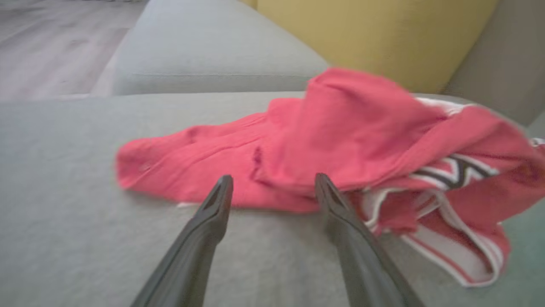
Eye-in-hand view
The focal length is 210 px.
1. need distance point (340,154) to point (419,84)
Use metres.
0.613m or so.
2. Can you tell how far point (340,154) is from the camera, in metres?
Point (340,154) sits about 0.120m away.
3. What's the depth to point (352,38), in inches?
Roughly 22.2in from the viewpoint.
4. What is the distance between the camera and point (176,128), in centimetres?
The depth is 21.4cm.
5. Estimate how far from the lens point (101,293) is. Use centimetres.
Somewhere near 10.3cm.
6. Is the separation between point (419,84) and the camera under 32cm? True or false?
false
